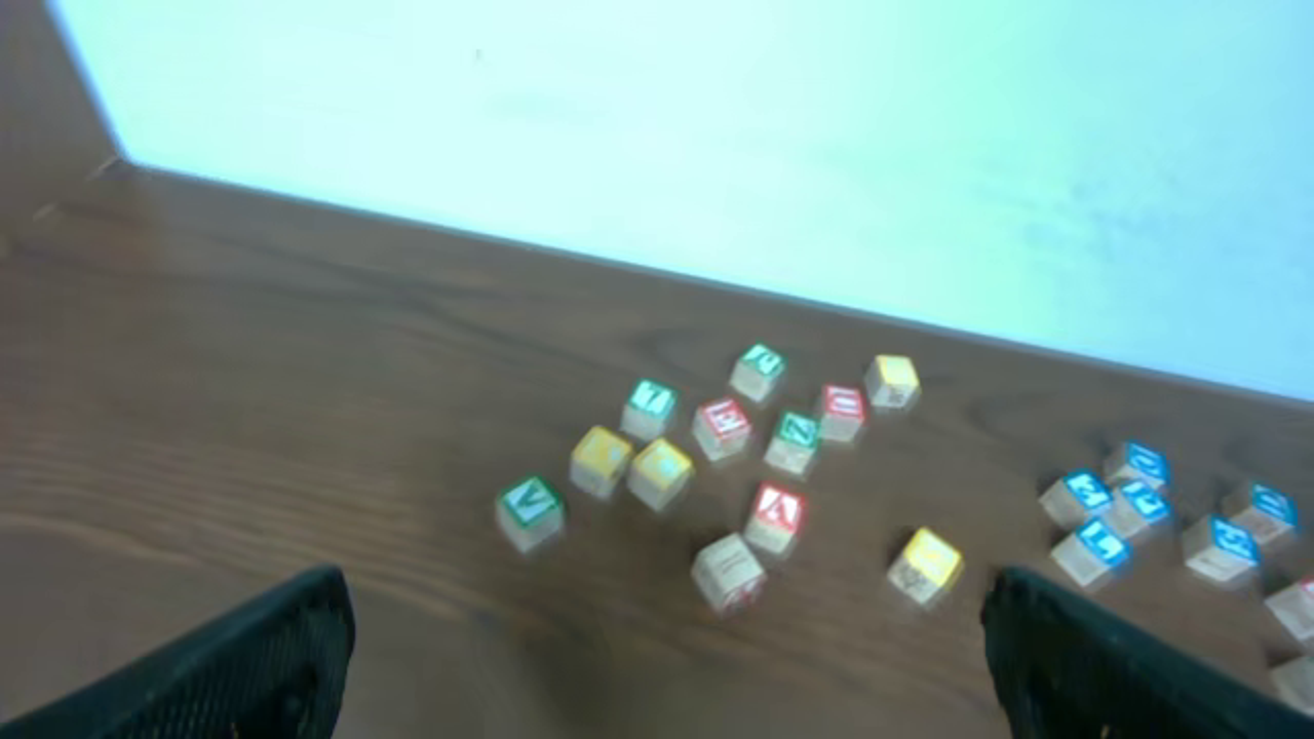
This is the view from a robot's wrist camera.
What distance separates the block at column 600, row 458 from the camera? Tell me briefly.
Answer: Depth: 44.0 cm.
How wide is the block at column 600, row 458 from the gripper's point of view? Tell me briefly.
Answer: Close to 3.6 cm.
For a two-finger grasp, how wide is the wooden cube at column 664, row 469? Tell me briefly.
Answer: About 4.2 cm across.
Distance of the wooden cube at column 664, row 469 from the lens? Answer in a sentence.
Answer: The camera is 44.2 cm from the wooden cube at column 664, row 469.
